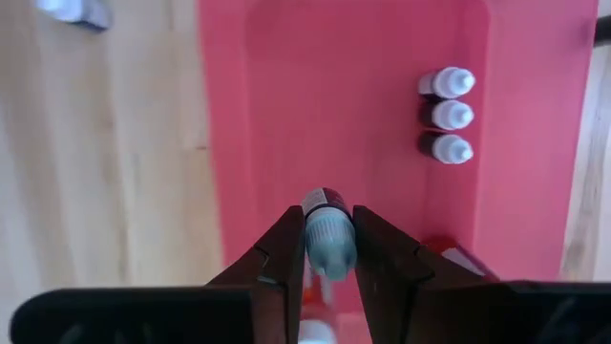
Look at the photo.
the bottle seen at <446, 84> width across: 17 millimeters.
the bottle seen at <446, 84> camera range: 176 millimeters.
